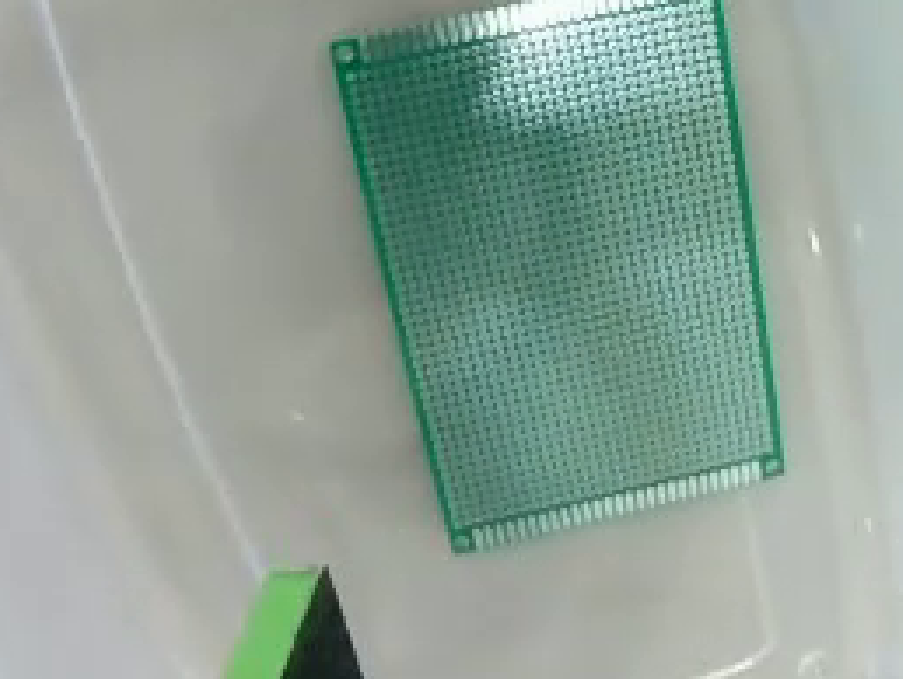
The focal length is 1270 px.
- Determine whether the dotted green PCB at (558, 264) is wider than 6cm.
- yes
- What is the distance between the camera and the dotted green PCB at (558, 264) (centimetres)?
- Looks like 27cm.
